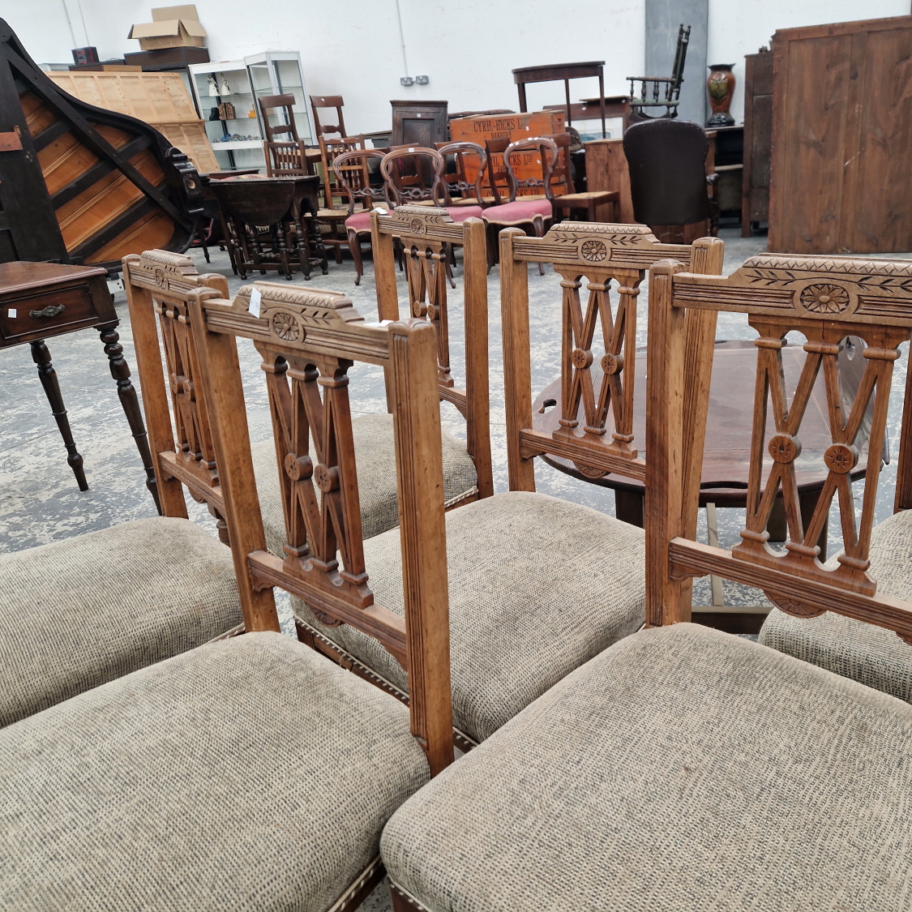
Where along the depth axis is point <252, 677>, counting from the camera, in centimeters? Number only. 116.9
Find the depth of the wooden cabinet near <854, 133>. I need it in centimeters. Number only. 486.6
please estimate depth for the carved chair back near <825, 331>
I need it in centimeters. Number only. 106.2
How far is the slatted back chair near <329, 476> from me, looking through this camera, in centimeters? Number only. 112.9
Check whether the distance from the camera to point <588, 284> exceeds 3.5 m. no
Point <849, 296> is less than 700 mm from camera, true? no
